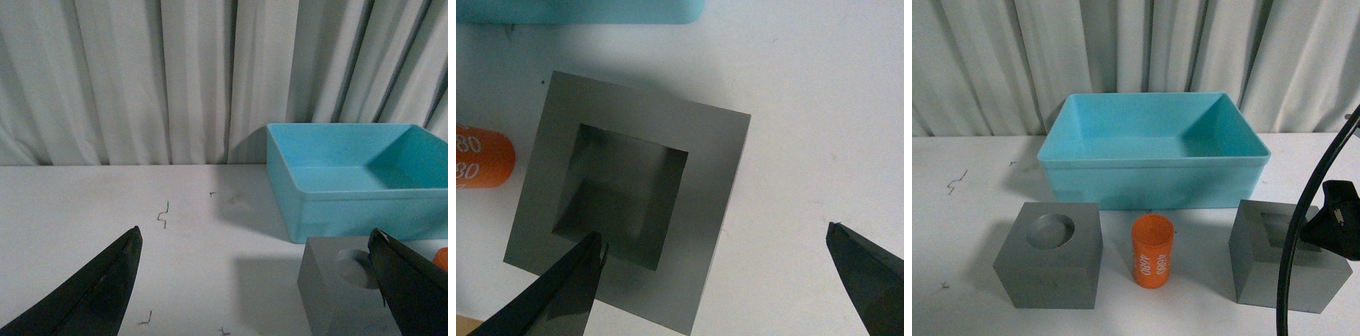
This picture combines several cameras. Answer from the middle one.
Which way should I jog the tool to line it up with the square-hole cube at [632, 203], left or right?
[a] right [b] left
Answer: [b] left
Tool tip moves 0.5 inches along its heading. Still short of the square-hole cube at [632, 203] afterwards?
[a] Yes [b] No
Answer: [a] Yes
